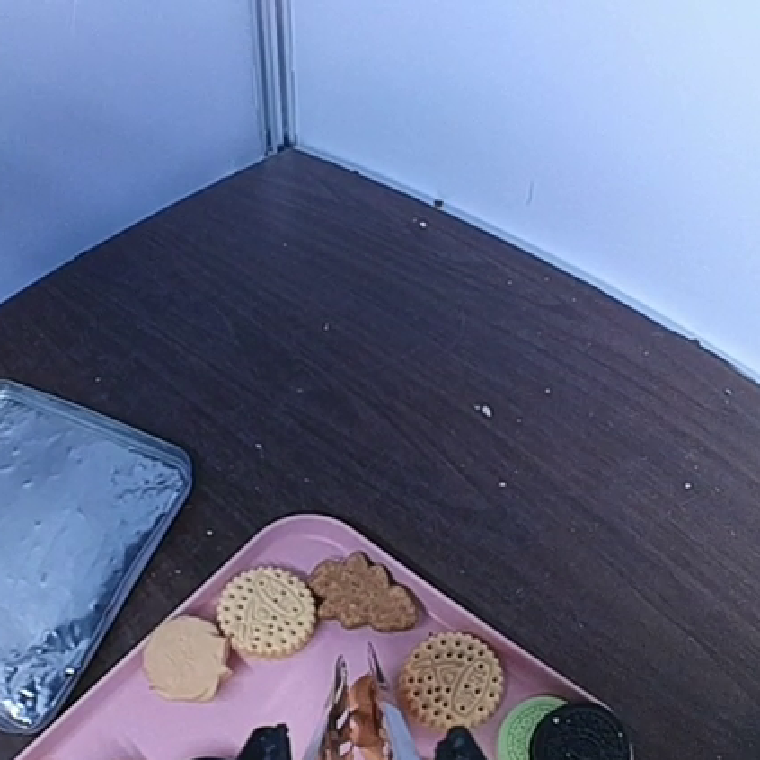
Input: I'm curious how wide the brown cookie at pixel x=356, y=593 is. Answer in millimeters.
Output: roughly 46mm
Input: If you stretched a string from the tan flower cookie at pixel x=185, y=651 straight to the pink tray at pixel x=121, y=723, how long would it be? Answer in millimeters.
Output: Around 49mm.
